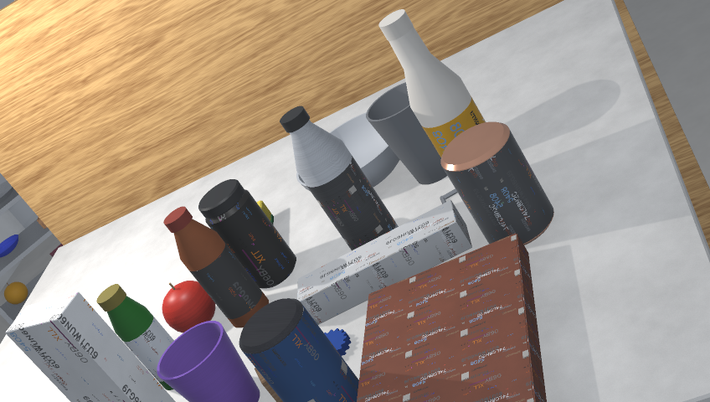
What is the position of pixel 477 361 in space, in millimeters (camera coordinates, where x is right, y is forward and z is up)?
(102, 801, -134)

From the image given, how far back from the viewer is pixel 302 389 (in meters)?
0.832

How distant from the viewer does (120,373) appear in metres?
0.962

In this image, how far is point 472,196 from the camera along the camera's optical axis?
3.024 ft

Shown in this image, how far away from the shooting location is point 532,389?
2.429 ft

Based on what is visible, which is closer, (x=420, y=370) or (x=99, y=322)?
(x=420, y=370)

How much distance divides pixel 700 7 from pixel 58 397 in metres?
2.137

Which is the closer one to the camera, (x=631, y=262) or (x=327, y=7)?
(x=631, y=262)

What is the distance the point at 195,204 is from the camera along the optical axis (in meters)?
1.508

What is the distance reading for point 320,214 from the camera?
1243 millimetres

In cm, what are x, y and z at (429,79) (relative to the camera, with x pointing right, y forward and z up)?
(7.5, 96.7, 12.2)

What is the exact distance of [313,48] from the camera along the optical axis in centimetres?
148.1

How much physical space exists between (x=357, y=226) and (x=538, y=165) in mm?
210

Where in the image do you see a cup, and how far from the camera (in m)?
[405, 135], 1.105 m

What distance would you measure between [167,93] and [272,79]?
17.5 cm

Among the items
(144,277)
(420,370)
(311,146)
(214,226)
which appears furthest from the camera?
(144,277)

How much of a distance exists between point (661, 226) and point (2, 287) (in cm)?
358.0

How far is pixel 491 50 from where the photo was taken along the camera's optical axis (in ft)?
4.494
